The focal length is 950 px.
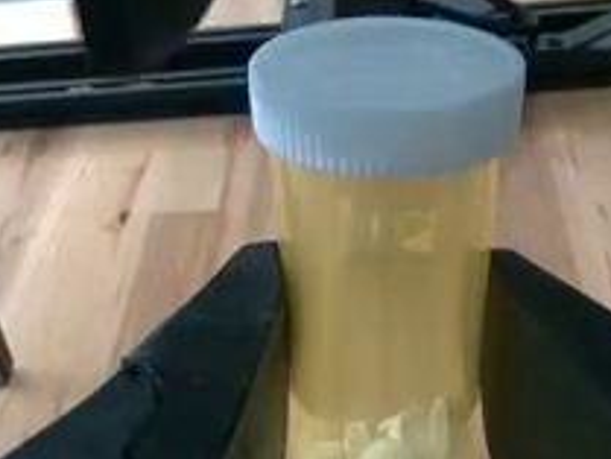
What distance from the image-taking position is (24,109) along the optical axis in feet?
1.804

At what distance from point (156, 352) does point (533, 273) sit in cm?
4.1

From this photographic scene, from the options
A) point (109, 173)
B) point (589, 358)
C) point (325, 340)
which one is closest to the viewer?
point (589, 358)

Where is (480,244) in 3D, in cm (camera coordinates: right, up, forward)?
(1.8, -0.1, 9.8)

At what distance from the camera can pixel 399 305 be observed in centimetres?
9.6

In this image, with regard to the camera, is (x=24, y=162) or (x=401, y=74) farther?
(x=24, y=162)

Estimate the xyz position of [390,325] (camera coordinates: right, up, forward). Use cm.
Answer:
(0.9, -1.0, 9.7)

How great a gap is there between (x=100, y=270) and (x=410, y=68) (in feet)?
1.193

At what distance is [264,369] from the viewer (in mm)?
78

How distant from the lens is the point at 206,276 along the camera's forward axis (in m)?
0.431

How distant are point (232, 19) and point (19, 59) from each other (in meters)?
0.138

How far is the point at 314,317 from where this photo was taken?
3.92 inches

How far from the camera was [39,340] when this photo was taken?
411 mm

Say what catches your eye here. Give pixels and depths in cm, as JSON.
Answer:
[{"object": "upright yellow bottle", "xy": [381, 328], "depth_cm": 9.8}]

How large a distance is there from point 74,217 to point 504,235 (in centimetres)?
21.1

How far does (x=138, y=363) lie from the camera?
77 mm

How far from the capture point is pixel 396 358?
0.099m

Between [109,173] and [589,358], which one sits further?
[109,173]
